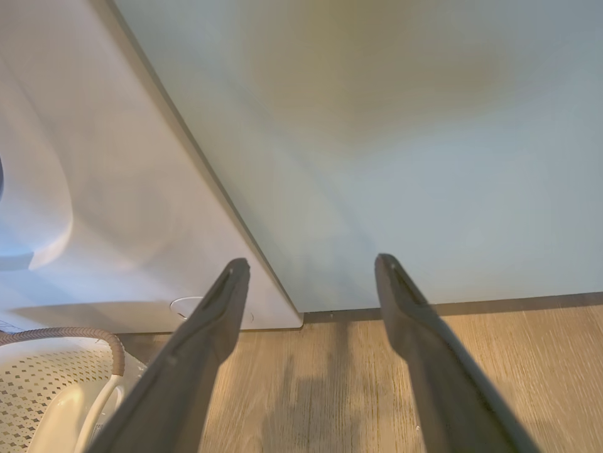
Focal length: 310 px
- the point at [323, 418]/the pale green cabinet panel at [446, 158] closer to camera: the pale green cabinet panel at [446, 158]
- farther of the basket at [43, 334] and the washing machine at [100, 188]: the basket
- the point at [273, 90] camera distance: 6.9 inches
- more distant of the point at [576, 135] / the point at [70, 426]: the point at [70, 426]
